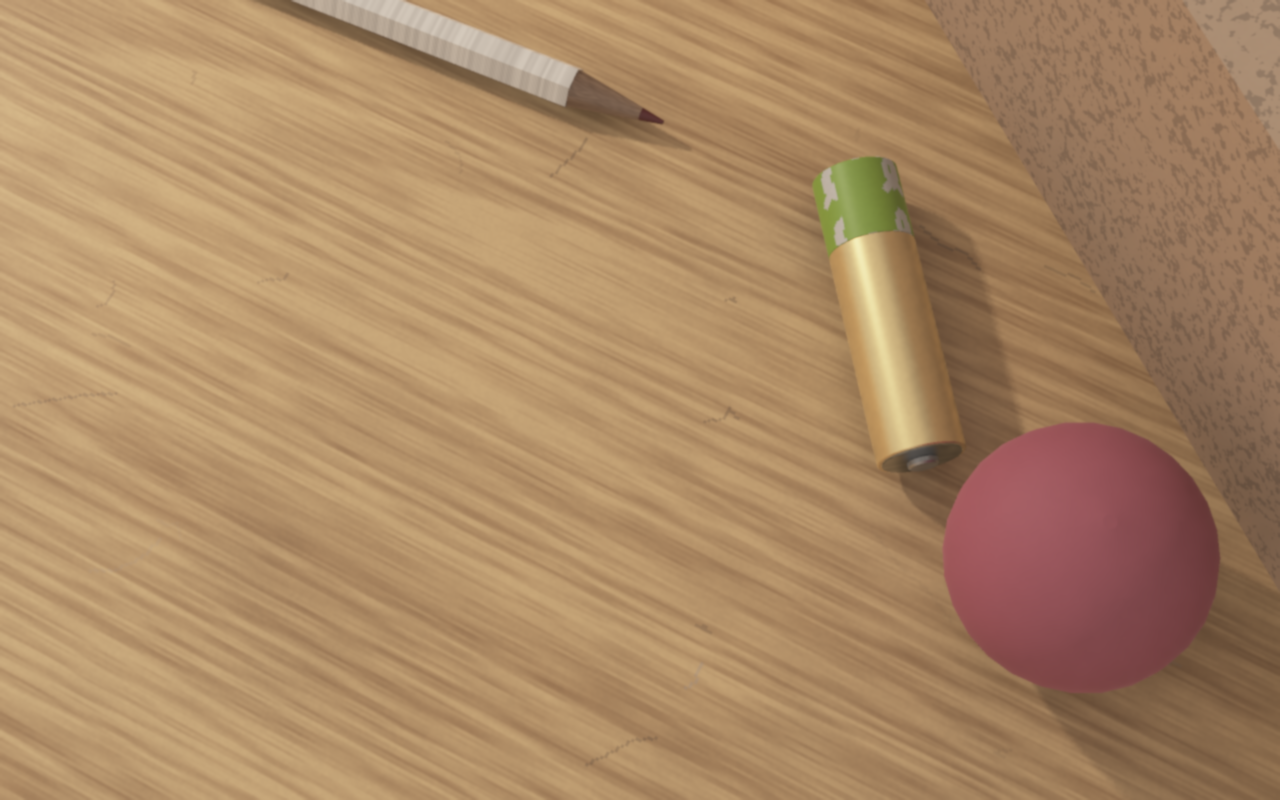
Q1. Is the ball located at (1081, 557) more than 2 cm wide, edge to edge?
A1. Yes.

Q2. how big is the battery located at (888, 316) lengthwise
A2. 5.2 cm.

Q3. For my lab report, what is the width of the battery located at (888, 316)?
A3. 1.4 cm.

